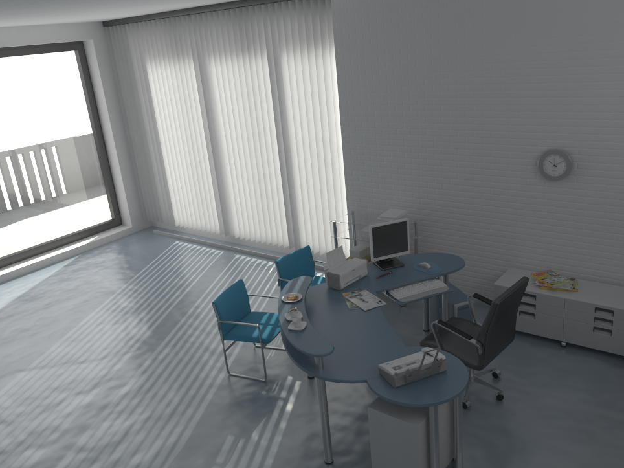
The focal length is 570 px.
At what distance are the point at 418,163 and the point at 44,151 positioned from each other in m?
5.54

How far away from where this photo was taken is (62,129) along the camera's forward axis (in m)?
8.46

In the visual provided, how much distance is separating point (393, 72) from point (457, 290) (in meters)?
2.22

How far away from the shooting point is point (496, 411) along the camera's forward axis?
427cm

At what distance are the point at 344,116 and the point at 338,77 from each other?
16.2 inches

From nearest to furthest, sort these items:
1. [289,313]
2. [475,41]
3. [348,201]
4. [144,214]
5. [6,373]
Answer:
[289,313]
[475,41]
[6,373]
[348,201]
[144,214]

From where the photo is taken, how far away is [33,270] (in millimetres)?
8047

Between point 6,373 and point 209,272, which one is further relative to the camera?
point 209,272

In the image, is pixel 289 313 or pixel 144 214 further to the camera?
pixel 144 214

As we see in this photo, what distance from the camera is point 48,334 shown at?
6.16 meters

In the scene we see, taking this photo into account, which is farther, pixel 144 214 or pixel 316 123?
pixel 144 214

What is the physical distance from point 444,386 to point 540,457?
1026 millimetres

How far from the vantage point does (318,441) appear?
13.6 feet

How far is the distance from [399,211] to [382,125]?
91 cm

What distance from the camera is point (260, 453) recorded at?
13.4ft

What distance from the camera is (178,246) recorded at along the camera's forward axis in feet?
27.7

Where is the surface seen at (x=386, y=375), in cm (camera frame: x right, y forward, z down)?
(45, 345, 85)

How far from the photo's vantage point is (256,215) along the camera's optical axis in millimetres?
7721

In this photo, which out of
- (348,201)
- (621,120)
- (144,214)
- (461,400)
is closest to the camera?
(461,400)

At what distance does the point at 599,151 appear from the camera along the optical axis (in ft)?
15.5

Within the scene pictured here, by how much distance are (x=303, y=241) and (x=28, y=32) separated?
456 cm

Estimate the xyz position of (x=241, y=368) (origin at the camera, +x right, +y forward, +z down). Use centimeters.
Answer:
(-64, 516, 121)

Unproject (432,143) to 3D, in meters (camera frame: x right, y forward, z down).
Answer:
(1.18, 5.66, -0.89)
